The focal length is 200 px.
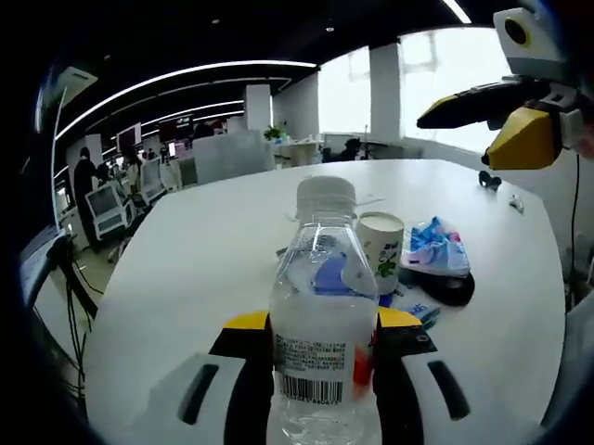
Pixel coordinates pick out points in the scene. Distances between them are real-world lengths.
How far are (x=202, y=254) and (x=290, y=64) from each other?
446.0cm

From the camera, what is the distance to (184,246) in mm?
337

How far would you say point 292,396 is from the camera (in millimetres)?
68

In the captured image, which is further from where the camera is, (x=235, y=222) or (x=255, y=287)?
(x=235, y=222)

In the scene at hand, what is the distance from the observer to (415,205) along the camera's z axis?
0.495 m

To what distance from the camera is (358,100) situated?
9.614 feet

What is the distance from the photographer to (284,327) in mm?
78

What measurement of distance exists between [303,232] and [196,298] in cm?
22.2

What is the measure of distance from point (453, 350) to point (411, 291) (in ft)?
0.314

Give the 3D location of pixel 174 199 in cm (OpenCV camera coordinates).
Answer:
(-57.6, -11.6, 63.9)

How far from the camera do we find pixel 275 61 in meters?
2.835

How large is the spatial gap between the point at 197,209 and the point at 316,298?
579 millimetres

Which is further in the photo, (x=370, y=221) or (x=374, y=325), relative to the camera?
(x=370, y=221)

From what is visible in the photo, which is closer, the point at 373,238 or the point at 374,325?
the point at 374,325

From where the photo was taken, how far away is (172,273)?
0.859 feet

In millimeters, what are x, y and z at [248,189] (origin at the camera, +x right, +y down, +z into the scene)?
(-241, -138, 663)

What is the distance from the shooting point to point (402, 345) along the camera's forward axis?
0.066 meters
